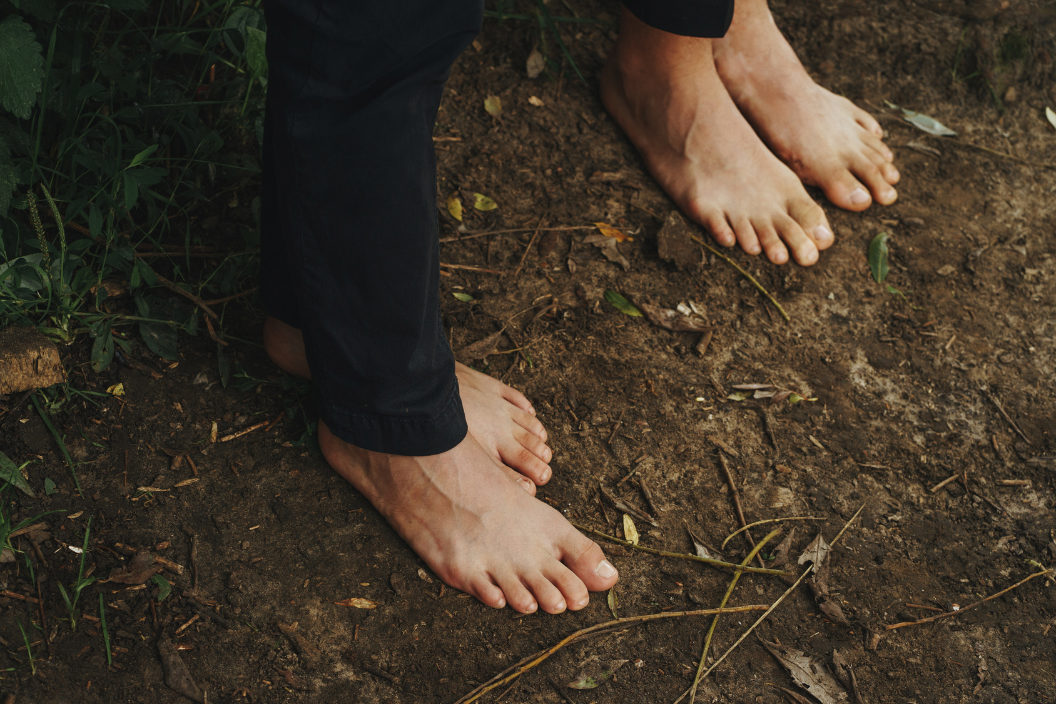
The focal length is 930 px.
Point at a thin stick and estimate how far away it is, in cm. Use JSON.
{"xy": [680, 554], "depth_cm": 62.1}
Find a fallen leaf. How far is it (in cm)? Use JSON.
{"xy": [674, 320], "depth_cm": 74.5}
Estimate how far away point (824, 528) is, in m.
0.643
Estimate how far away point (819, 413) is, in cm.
70.7
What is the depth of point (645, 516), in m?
0.637
